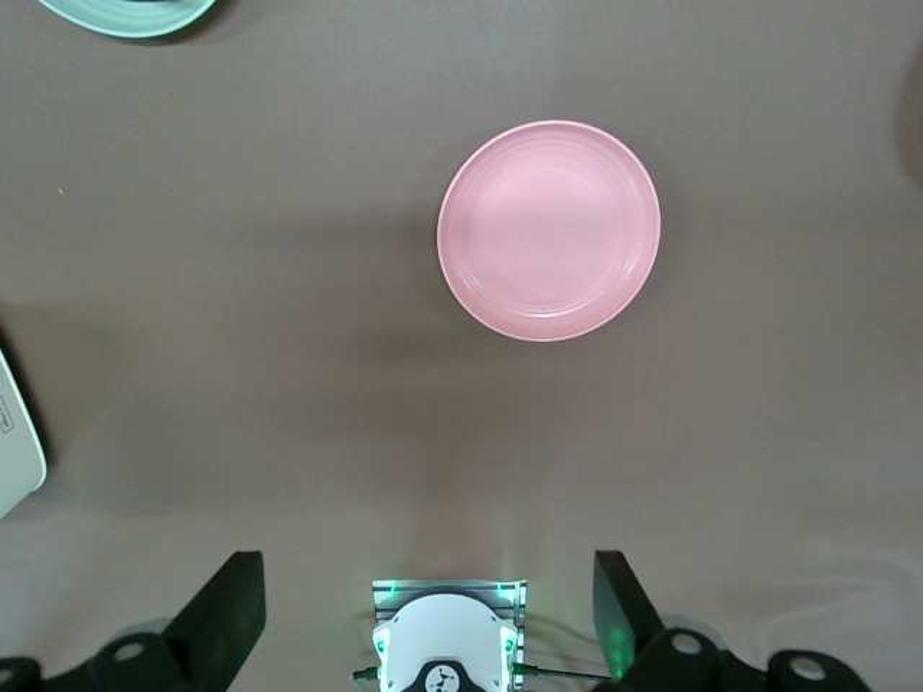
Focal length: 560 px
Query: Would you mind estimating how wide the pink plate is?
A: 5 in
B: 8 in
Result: B
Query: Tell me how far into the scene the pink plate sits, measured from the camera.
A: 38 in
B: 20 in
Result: B
